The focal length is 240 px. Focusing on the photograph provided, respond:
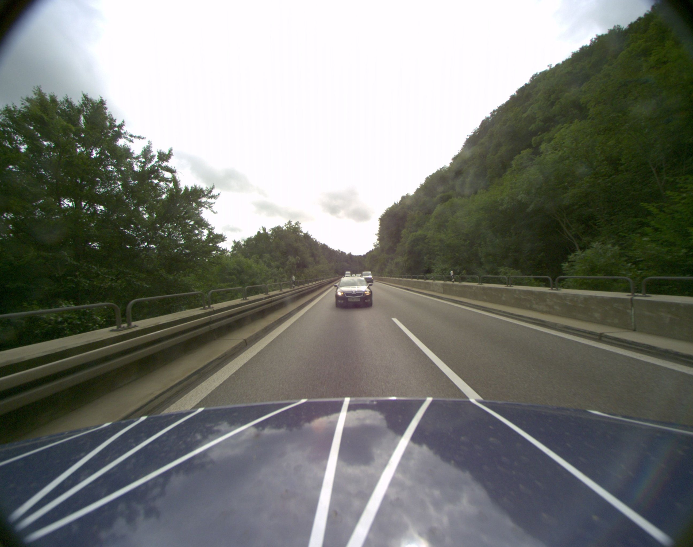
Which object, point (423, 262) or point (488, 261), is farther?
point (423, 262)

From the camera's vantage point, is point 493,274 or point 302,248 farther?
point 302,248

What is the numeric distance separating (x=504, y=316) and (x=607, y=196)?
35.3 feet

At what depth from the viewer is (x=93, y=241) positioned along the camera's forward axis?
793cm

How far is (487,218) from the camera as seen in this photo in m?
23.0

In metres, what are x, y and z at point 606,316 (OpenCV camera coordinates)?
(5.82, 0.91, 5.47)

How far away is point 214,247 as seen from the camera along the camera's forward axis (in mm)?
13955

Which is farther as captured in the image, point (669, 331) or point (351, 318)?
point (351, 318)

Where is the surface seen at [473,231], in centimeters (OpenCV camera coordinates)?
(1122, -396, 2179)

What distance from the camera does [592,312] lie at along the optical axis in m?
5.86

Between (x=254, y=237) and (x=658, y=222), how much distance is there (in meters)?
56.5

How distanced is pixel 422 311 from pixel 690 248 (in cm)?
919

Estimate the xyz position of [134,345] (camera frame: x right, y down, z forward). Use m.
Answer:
(-3.05, 0.99, 3.47)

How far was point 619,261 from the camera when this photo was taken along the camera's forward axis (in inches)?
473

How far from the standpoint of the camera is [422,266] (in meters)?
47.5

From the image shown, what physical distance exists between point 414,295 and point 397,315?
8334 millimetres

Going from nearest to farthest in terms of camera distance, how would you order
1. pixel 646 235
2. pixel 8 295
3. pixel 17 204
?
pixel 8 295 → pixel 17 204 → pixel 646 235

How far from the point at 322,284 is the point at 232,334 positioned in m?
20.0

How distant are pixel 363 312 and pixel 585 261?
10163 mm

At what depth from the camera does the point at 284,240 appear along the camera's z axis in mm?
66998

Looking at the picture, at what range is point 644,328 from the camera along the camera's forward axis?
4.74 meters

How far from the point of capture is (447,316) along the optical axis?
910 cm

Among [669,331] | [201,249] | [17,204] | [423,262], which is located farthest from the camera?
[423,262]
